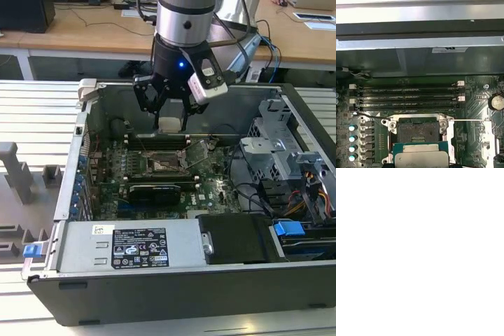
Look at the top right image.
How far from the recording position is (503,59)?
0.209 metres

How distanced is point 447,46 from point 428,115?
6.05 inches

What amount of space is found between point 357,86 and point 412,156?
0.486 feet

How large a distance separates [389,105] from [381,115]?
0.018m

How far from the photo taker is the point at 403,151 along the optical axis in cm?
15.1

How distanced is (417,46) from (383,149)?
18.2 centimetres

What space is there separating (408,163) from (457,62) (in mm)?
123

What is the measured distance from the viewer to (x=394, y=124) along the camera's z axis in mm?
264

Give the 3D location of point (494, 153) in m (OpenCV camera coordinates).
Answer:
(0.086, 0.079, 0.220)

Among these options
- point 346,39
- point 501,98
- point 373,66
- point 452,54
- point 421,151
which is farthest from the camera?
point 501,98

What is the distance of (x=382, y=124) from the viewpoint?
26.9 centimetres

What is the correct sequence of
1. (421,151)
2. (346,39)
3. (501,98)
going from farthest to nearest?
(501,98), (421,151), (346,39)

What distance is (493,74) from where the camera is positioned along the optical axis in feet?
0.942

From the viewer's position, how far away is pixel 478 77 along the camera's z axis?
283 millimetres

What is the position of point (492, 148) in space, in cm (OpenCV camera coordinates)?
(8.4, 7.5, 22.4)

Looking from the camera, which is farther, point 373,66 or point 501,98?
point 501,98

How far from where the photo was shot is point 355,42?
0.431 ft

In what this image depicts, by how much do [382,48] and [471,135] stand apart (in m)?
0.195

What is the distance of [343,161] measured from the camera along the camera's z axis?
10.21 inches

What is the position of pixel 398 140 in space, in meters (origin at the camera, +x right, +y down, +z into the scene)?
(-0.029, 0.078, 0.263)

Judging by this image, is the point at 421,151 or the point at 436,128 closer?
the point at 421,151

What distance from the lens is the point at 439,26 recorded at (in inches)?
5.25

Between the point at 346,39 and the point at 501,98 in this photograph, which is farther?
the point at 501,98
